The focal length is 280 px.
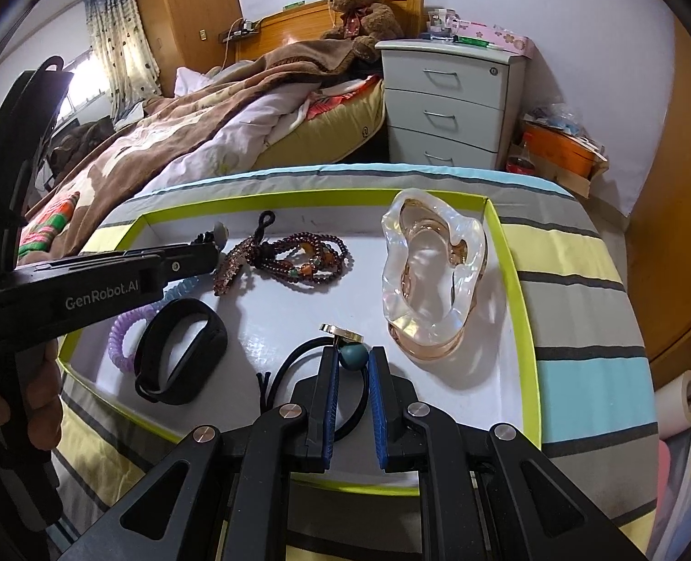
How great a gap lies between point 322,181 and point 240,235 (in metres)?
0.09

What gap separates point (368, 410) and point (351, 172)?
196 mm

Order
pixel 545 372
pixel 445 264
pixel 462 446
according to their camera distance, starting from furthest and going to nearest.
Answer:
1. pixel 445 264
2. pixel 545 372
3. pixel 462 446

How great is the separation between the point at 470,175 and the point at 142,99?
109.36 inches

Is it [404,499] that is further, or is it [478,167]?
[478,167]

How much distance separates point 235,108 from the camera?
580 millimetres

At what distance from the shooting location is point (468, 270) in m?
0.11

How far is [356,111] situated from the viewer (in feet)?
2.49

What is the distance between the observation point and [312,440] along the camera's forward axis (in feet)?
0.22

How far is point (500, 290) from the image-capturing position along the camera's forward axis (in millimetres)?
127

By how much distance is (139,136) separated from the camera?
915mm

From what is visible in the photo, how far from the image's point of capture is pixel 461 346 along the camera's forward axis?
0.419 ft

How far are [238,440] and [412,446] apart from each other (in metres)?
0.05

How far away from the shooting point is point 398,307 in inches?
4.27

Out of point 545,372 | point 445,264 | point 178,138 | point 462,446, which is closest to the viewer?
point 462,446

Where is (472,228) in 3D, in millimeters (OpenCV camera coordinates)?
(58, -24, 118)

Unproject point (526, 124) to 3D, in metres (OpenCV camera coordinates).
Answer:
(0.626, -0.552, 0.722)

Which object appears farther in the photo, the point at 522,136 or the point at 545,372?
the point at 522,136

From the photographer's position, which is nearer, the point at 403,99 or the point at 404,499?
the point at 404,499

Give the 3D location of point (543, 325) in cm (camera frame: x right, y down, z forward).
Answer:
(11.0, 2.4, 12.7)

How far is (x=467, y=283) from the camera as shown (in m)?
0.11

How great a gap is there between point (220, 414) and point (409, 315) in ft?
0.34

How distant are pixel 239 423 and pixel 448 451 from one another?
3.95 inches
